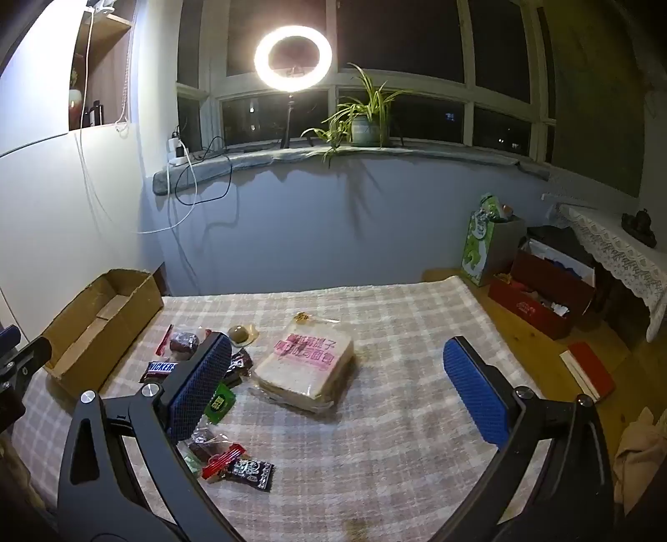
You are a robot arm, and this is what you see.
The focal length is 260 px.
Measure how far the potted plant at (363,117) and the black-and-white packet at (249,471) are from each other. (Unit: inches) 31.7 inches
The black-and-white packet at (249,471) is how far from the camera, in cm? I'd say 16.5 centimetres.
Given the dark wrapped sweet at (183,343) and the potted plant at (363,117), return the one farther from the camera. The potted plant is the more distant one.
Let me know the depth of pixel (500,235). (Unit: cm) 73.4 centimetres or so.
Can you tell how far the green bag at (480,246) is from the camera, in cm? Roughly 78.5 centimetres from the viewpoint.
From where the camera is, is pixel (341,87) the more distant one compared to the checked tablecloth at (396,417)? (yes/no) yes
